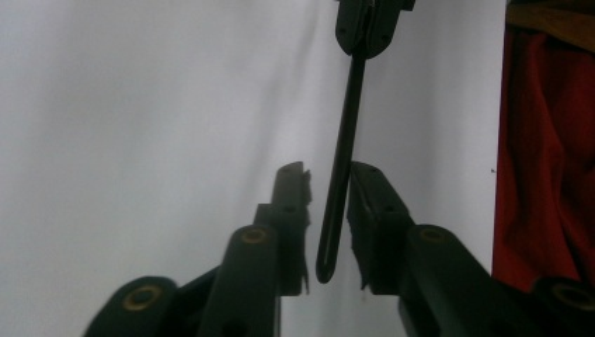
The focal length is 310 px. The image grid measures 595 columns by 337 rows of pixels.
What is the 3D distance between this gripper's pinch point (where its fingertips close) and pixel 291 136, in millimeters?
56

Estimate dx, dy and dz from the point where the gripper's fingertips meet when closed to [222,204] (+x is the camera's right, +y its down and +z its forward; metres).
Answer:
(-0.047, 0.010, 0.038)

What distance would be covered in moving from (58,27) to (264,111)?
0.397ft

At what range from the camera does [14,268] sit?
0.451 feet

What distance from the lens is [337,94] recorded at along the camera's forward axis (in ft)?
0.556

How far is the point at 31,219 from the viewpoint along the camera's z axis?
0.467ft

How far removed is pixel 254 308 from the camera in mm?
53

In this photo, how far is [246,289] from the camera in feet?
0.185

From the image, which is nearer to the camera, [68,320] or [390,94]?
[68,320]

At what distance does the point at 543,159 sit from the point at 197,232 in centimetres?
23.0

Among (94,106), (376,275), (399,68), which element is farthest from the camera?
(399,68)

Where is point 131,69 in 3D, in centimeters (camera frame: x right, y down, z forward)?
(-8.9, -5.3, 16.2)

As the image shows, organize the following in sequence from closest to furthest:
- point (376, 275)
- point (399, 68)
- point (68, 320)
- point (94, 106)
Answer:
point (376, 275) < point (68, 320) < point (94, 106) < point (399, 68)

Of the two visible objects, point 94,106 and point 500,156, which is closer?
point 94,106

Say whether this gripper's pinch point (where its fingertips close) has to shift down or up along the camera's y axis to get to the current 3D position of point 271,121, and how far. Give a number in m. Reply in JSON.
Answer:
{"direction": "up", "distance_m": 0.033}

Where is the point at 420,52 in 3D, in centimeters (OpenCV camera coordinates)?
(7.3, -6.9, 18.0)

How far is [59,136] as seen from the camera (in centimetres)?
15.1

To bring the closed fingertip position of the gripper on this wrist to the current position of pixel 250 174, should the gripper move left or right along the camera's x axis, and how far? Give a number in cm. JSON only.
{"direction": "left", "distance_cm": 3.4}

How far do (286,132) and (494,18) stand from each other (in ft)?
0.498

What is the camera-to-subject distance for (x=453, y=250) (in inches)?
2.58

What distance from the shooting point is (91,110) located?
156 mm

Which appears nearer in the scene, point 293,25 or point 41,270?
point 41,270

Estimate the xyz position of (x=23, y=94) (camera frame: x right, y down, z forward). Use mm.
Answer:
(-140, -38, 154)

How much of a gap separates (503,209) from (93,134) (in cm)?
26.4

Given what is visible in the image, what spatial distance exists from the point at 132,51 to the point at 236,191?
9.6 cm

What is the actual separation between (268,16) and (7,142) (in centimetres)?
14.9

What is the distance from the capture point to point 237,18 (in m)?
0.174
